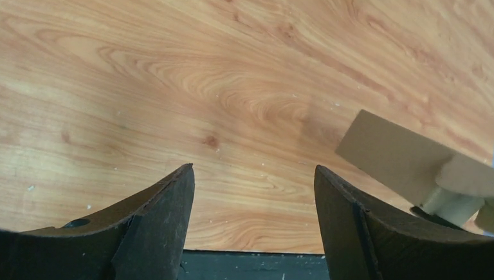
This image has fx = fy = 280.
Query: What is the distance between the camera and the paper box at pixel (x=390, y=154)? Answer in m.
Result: 0.24 metres
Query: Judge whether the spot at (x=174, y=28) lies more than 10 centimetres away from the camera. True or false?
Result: true
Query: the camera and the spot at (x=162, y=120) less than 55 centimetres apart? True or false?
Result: true
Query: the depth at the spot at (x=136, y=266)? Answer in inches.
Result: 3 inches
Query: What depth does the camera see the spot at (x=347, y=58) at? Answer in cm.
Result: 40 centimetres
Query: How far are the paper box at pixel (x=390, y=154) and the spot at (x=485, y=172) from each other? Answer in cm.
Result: 7 centimetres
